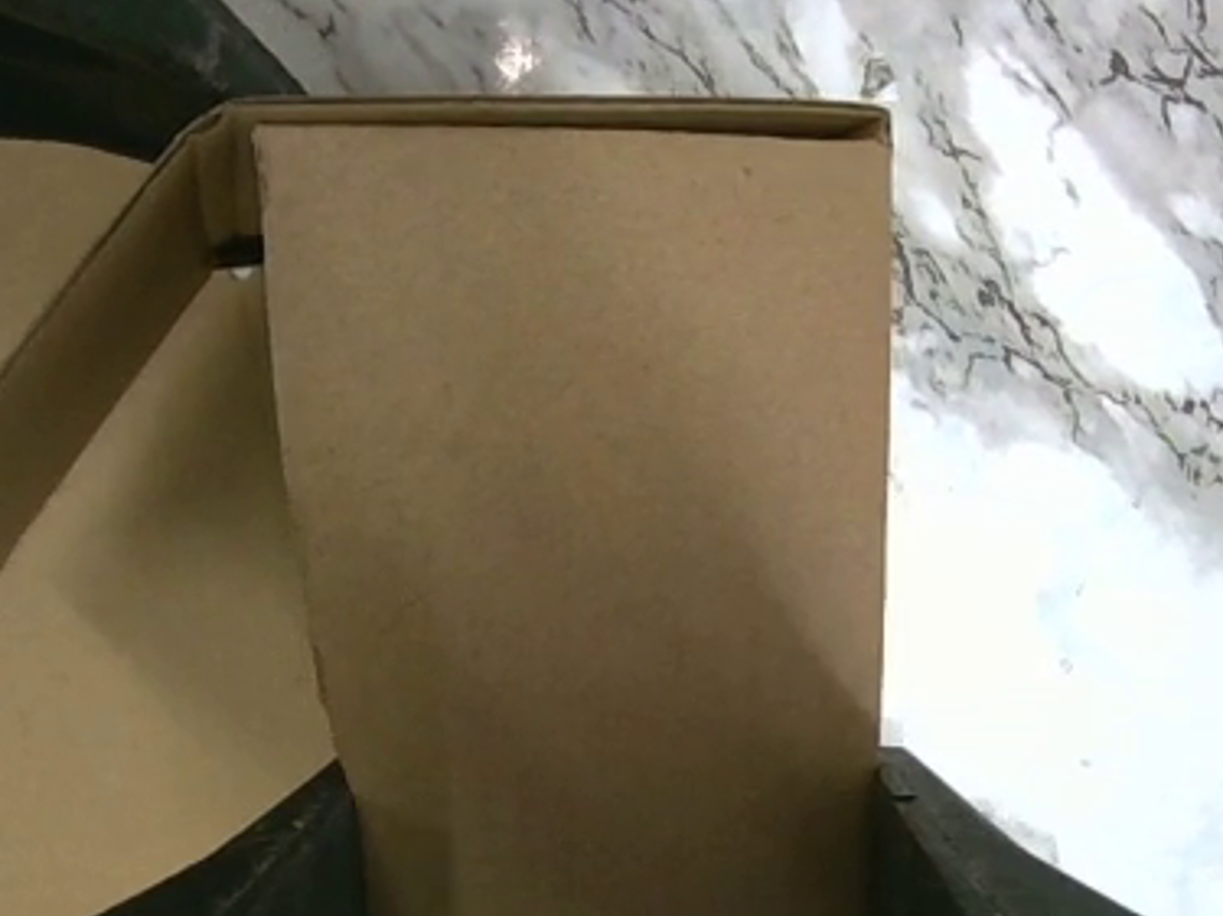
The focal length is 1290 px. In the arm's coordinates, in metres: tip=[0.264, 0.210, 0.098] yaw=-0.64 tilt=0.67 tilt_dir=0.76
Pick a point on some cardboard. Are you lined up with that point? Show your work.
Cardboard: at (578, 330)
Spot straight below the gripper: (625, 775)
Gap right in the image ≈ -0.005 m
Gap up in the image ≈ 0.051 m
Image right, in the arm's axes = (cos(yaw), sin(yaw)) = (cos(-0.64), sin(-0.64)) = (0.802, -0.597)
Image up, in the arm's axes = (-sin(yaw), cos(yaw)) = (0.597, 0.802)
Move = gap right × image right + gap up × image up = -0.005 × (0.802, -0.597) + 0.051 × (0.597, 0.802) = (0.026, 0.044) m
Goal = tip + move = (0.264, 0.210) + (0.026, 0.044) = (0.290, 0.254) m
Length of the move = √(0.026² + 0.044²) = 0.051 m
Lined up (within 0.02 m)? 0.051 ≥ 0.02, so no
